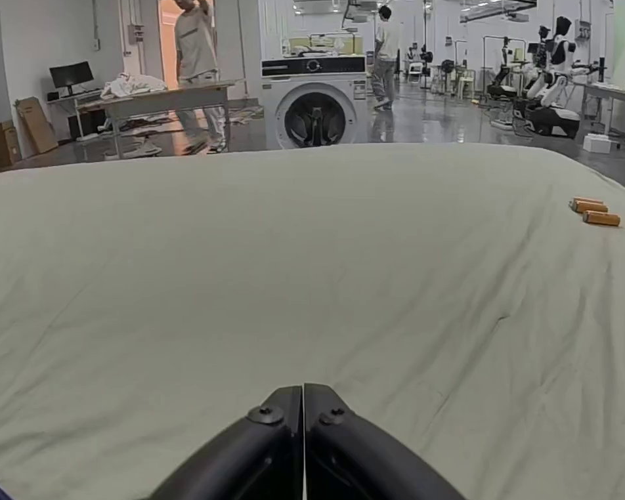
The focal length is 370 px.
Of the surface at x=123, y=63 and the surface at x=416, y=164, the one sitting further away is the surface at x=123, y=63.
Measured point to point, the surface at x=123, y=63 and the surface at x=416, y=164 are 6.68 metres apart.
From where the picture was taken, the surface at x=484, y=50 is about 6.55 metres away.
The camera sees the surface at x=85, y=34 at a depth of 5.20 metres.
